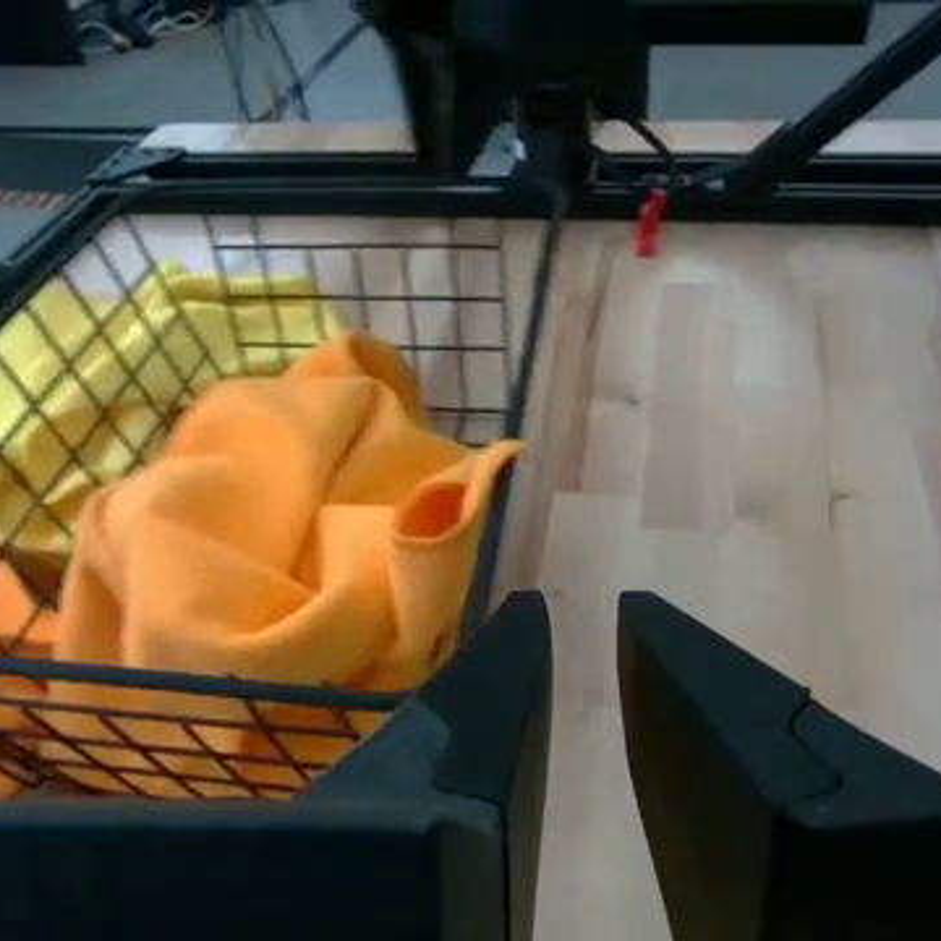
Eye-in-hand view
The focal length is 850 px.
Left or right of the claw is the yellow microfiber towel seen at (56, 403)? Left.
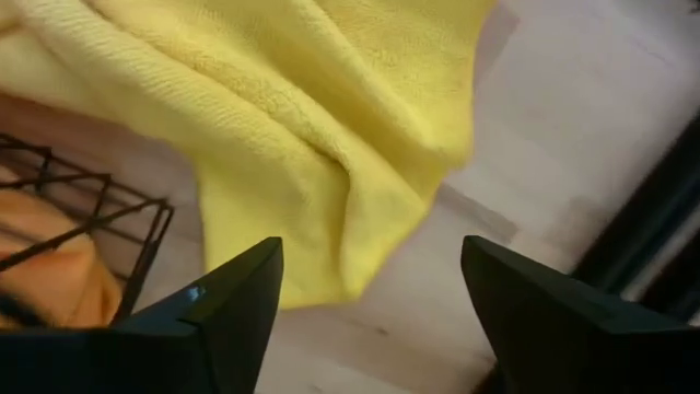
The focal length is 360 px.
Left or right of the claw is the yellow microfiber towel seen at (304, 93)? Left.
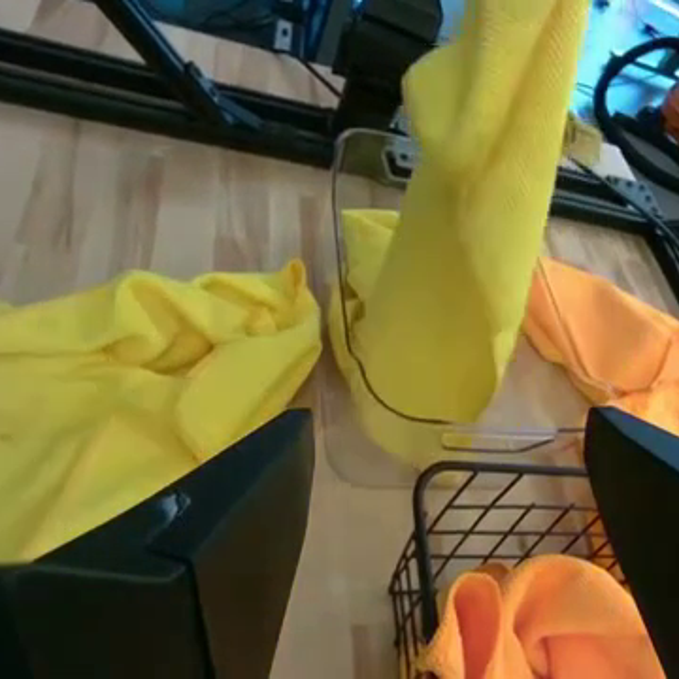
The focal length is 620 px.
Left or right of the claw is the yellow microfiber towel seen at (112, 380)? Left.
